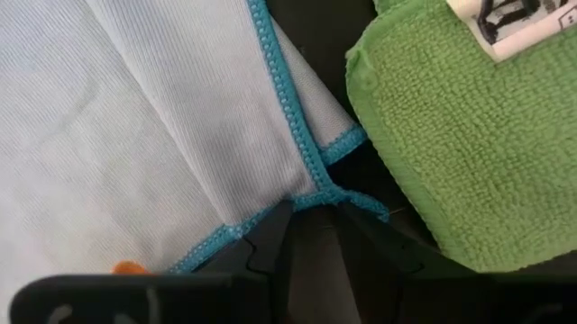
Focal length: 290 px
From the camera, how far is the point at (278, 171)? Round it. 4 inches
From the camera, how far is the point at (83, 109)? Round it. 4 inches
From the camera, how far is the point at (54, 183)? Round it. 4 inches
From the camera, how far is the point at (356, 89)? Round it. 4 inches
From the camera, how far is the point at (67, 67)? Round it. 4 inches
From the camera, how far is the point at (56, 26)? Round it. 4 inches
how far away is the point at (38, 216) from the camera in this shot
Round it. 4 inches
